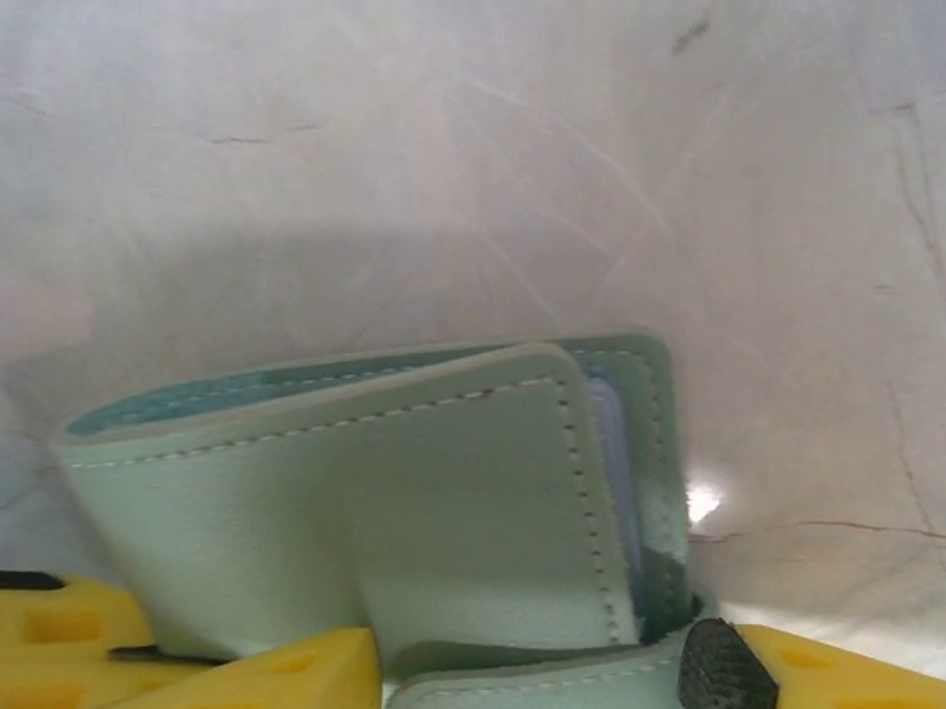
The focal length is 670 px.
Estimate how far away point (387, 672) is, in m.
0.10
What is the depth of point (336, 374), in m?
0.10
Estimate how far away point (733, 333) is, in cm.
8.4
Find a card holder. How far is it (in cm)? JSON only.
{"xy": [416, 496], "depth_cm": 8.1}
